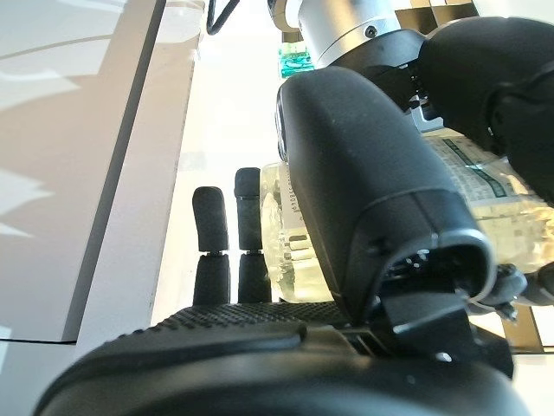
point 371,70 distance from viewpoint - 14.1cm.
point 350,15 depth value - 13.9cm.
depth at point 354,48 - 14.1cm.
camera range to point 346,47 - 14.2cm.
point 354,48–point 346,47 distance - 0.4cm.
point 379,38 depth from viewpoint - 13.9cm.
